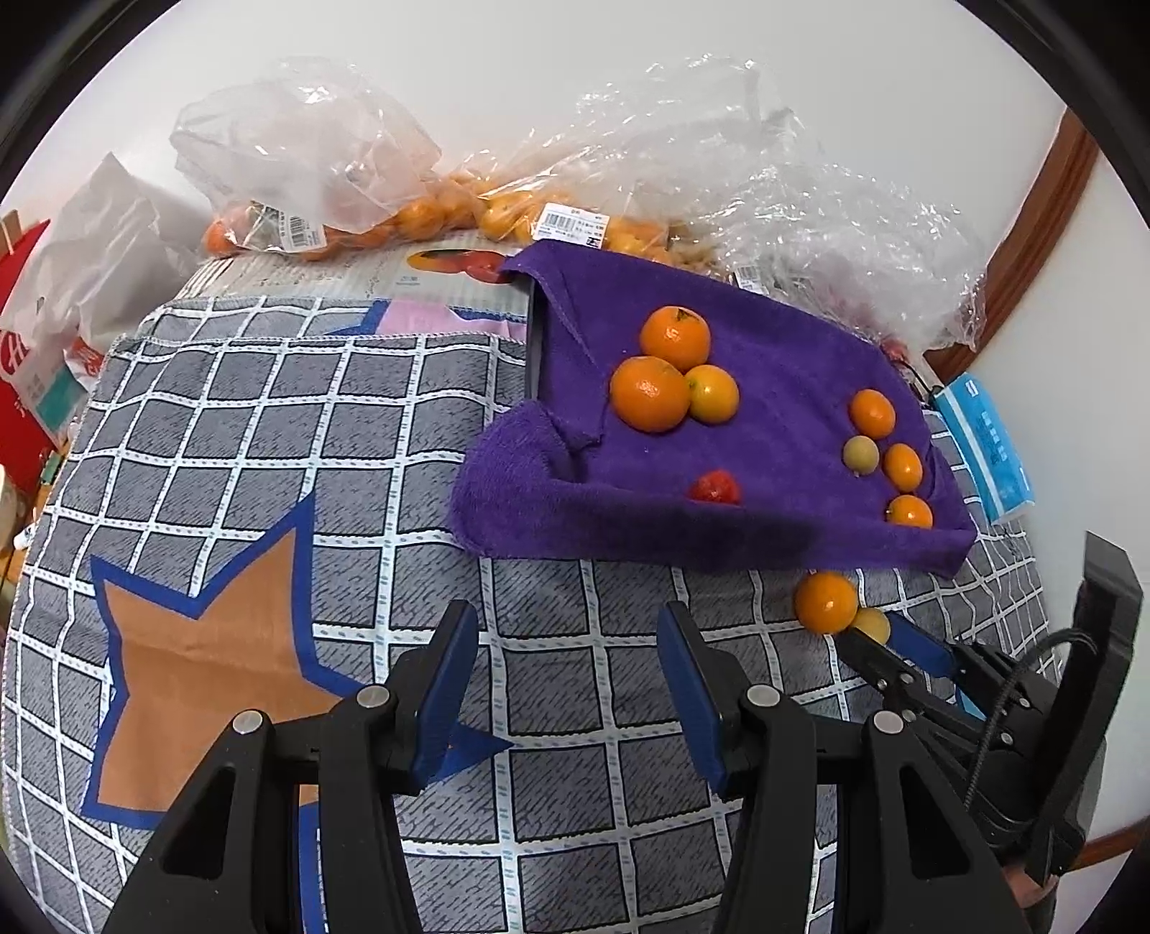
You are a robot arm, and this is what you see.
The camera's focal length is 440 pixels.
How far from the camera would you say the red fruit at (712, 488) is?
19.3 centimetres
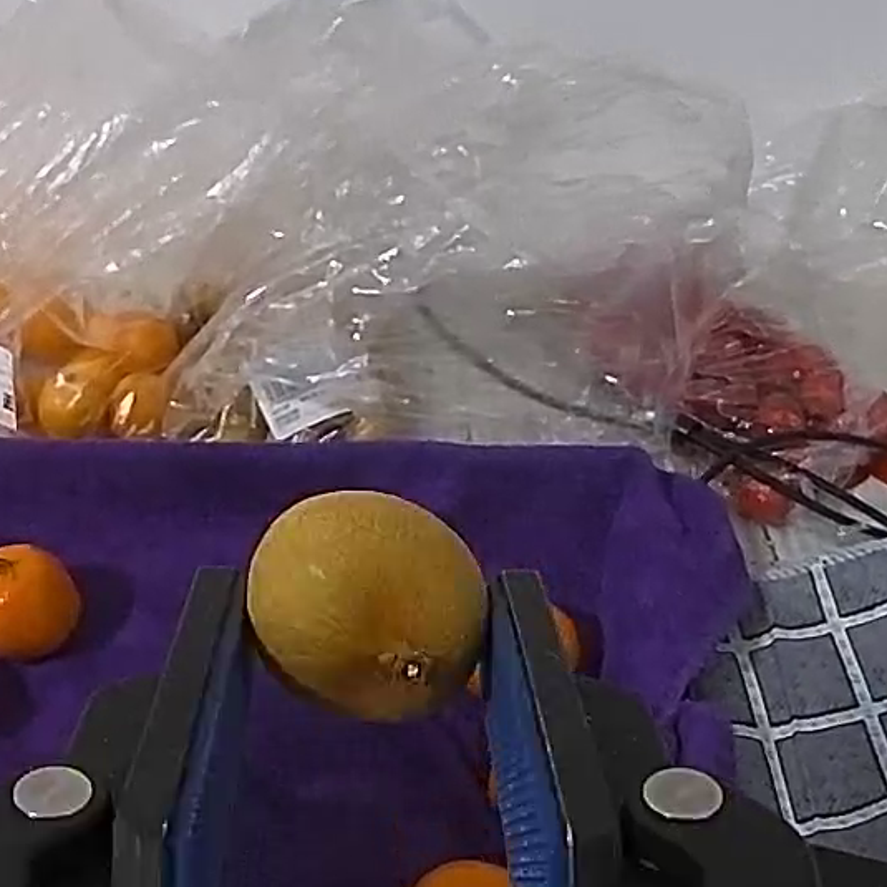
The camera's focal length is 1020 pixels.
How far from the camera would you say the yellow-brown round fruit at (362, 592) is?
10.7 centimetres
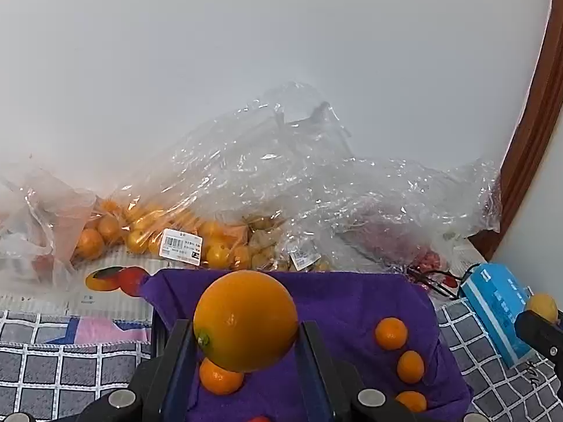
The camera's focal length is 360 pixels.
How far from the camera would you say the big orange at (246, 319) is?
10.5 centimetres
